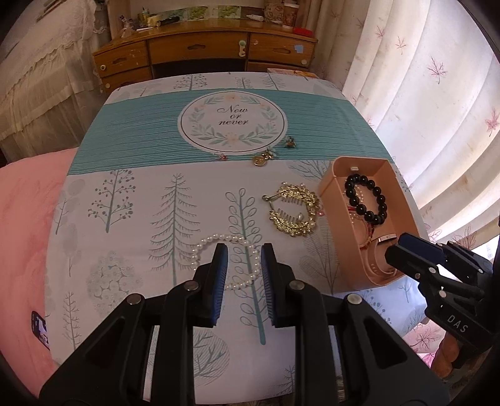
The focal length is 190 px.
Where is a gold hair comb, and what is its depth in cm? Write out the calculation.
Position in the image: (294, 226)
Edge pixels: (279, 187), (310, 232)
Size in pixels = √((310 - 279)² + (232 - 187)²) = 55 px
True size ≈ 7.2 cm
Distance = focal length · true size / size in pixels = 190 · 7.2 / 55 = 24.9 cm
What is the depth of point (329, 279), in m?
0.198
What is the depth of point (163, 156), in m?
0.276
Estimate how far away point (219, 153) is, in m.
0.285
